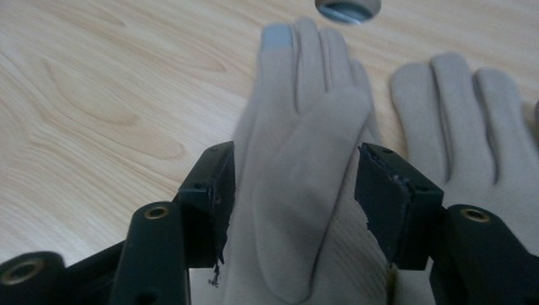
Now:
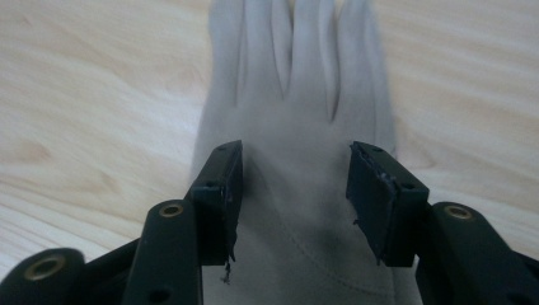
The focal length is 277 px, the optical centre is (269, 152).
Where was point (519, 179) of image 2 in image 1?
out of view
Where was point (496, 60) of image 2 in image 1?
out of view
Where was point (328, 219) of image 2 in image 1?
moved
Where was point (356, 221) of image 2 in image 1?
on the gripper
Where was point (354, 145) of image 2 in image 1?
on the gripper
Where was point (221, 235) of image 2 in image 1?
on the gripper
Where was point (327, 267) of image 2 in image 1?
moved
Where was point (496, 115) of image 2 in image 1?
out of view
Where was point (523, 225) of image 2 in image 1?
out of view
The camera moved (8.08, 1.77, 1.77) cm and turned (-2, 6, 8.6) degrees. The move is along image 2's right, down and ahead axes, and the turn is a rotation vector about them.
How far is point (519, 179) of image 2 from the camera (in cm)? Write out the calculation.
In image 1: out of view, so can't triangulate
Estimated depth ≈ 12.0 cm
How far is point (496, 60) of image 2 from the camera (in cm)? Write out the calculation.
In image 1: out of view, so can't triangulate
Estimated depth ≈ 14.5 cm
